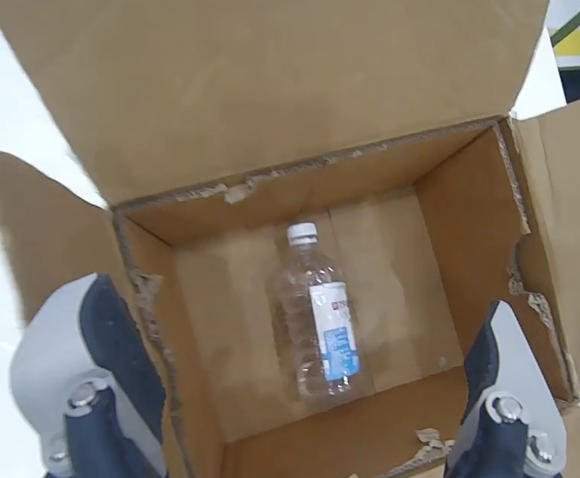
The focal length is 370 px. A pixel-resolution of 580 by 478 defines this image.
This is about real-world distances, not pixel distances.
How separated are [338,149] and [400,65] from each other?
0.065m

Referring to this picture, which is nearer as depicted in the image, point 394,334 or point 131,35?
point 131,35

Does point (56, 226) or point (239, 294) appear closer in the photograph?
point (56, 226)

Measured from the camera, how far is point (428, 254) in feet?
1.409

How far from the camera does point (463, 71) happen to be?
250 mm

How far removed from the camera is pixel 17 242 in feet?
0.434

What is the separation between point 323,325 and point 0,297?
33.5 cm

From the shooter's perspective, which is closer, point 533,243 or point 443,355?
point 533,243

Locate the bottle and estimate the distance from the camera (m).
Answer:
[323, 315], 0.334 m

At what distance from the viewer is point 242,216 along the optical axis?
0.351 m

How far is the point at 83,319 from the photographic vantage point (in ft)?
0.297

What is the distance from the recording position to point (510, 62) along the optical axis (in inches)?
9.93

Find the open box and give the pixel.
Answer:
(278,73)

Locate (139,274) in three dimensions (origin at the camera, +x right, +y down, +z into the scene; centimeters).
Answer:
(-10.5, 2.5, 25.6)

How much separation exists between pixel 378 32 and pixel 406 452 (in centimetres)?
28.7

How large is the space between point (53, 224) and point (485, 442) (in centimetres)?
18.1

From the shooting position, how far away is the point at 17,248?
0.433ft

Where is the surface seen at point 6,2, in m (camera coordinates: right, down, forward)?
(-0.121, -0.101, 0.162)

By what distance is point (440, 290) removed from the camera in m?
0.424
